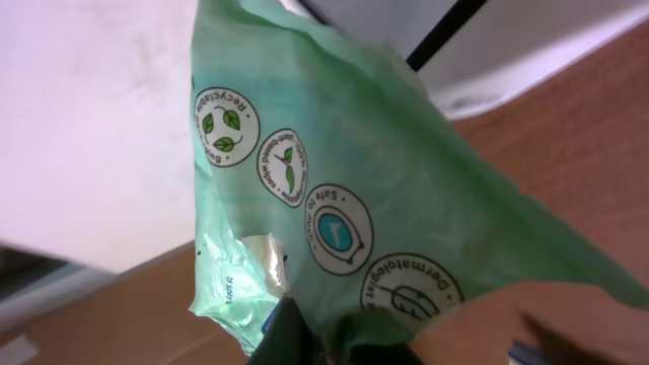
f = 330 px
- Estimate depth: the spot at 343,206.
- 75 millimeters.
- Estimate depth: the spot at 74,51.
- 203 millimeters.
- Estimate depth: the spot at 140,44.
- 221 millimeters.
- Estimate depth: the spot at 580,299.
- 160 millimeters.
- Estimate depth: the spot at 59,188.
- 325 millimeters.
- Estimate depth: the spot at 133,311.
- 723 millimeters.
